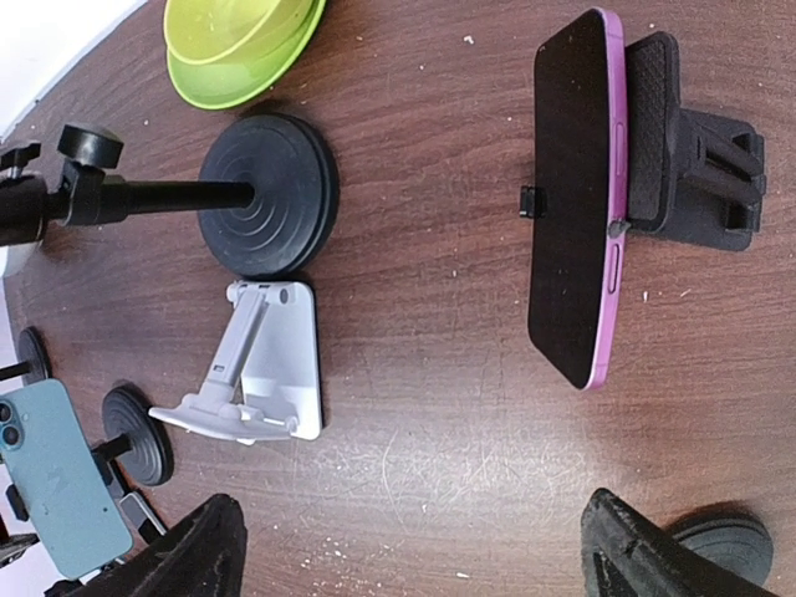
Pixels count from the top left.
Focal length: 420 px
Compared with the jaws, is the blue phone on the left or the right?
left

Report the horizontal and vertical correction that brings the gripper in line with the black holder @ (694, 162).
103 millimetres right / 82 millimetres up

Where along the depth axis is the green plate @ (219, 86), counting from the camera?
257 millimetres

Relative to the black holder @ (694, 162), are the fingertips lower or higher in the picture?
lower

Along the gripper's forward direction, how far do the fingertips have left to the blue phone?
64 millimetres

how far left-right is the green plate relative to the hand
135 millimetres left

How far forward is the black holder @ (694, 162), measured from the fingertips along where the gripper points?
69 millimetres

